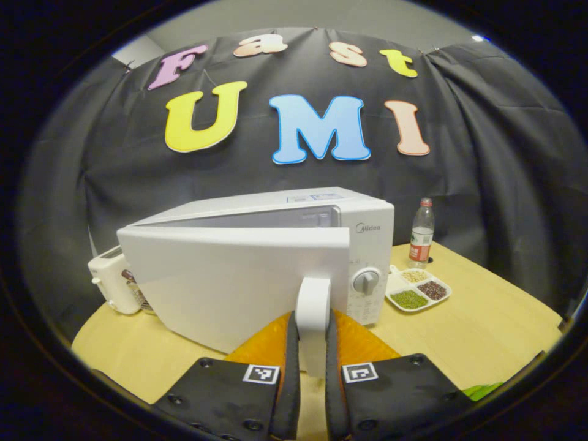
Input: What distance is the plastic bottle @ <420, 233> from the camera at, in millimetres?
Output: 460
Input: Depth of the spot at <198, 264> from the viewer, in millimetres?
Output: 167
Input: I'd like to know the distance between the spot at <452, 302> and the white microwave @ <365, 229>. (in millimetres)
Output: 352
Input: Can you tell how far the white microwave @ <365, 229> is from the camera, in millimetres?
Output: 239
Input: Along the viewing direction, how far away is the spot at <321, 91>, in millimetres?
Output: 606
Input: Work out whether the spot at <305, 277> or the spot at <452, 302> is the more distant one.
Output: spot at <452, 302>
